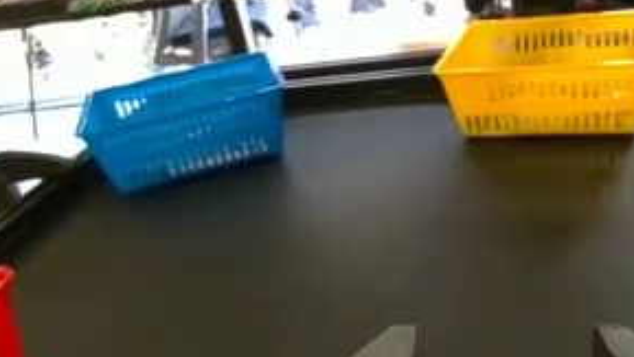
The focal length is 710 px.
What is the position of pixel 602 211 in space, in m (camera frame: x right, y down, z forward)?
(0.166, 0.019, 0.394)

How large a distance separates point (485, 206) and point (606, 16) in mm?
215

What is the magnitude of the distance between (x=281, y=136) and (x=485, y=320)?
0.281 metres

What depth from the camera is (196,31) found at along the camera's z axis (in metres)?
3.027

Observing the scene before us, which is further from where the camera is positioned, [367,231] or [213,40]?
[213,40]

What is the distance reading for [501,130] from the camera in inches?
19.94

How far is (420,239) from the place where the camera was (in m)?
0.413

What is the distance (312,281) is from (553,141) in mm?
210

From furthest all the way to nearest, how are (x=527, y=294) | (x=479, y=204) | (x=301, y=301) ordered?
(x=479, y=204) > (x=301, y=301) > (x=527, y=294)

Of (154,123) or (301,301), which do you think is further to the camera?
(154,123)

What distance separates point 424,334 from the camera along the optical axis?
33.4 centimetres

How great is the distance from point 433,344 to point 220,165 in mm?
286

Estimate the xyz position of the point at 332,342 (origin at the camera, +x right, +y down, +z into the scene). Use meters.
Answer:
(0.008, 0.081, 0.346)

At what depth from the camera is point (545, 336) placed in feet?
1.021

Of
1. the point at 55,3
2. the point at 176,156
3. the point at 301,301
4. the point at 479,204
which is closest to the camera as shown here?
the point at 301,301

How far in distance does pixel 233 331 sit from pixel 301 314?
3.6cm

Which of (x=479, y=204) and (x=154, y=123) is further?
(x=154, y=123)

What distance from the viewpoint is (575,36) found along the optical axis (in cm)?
55.0

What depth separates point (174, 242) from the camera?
48.1 centimetres

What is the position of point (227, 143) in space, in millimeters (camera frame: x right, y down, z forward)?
(-66, -26, 561)

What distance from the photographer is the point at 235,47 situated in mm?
2347

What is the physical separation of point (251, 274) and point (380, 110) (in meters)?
0.244

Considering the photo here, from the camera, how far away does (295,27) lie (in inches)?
127.83
